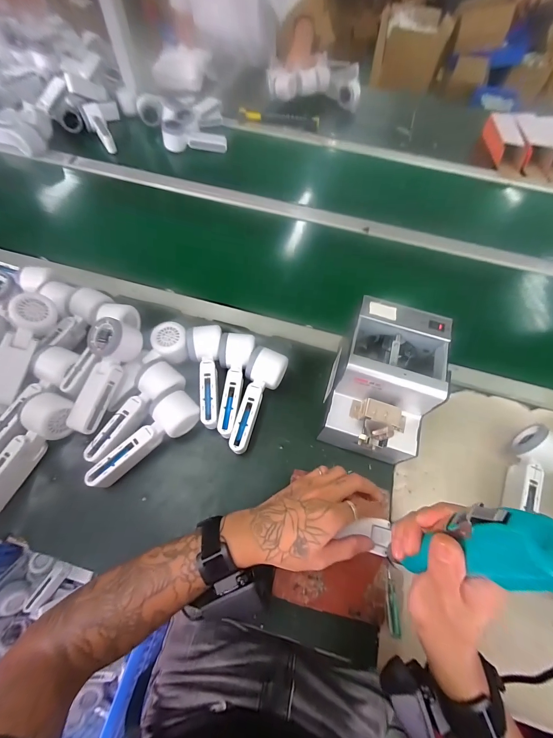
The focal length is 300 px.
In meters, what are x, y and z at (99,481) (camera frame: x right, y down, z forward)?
(-0.232, 0.148, 0.388)

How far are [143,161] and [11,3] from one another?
3.257 ft

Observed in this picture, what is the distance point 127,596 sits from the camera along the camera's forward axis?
302mm

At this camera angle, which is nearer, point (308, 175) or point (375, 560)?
point (375, 560)

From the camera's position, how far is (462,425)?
1.584 ft

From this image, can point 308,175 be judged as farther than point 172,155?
Yes

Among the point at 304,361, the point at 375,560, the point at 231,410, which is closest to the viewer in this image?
the point at 375,560

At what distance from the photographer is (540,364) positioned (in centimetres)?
101.9

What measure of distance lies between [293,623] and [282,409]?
0.886ft

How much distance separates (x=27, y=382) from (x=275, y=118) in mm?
949

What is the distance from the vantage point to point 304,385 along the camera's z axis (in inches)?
19.62

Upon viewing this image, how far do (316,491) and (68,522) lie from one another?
0.337 m

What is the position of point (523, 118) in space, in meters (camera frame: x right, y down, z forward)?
(0.708, -0.718, 0.858)

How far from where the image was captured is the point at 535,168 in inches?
32.56

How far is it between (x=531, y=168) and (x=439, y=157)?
242mm

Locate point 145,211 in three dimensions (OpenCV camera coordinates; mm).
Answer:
(-463, -555, 1052)

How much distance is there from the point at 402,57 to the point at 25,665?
9.616 feet

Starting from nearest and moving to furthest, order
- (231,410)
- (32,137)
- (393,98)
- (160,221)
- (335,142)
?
(231,410) < (32,137) < (335,142) < (160,221) < (393,98)

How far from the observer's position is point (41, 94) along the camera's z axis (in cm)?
73.0

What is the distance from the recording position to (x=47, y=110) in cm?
73.0

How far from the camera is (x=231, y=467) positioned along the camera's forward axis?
43.8cm

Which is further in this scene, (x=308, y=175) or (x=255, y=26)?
(x=255, y=26)

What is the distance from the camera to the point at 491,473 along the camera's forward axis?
45.7cm
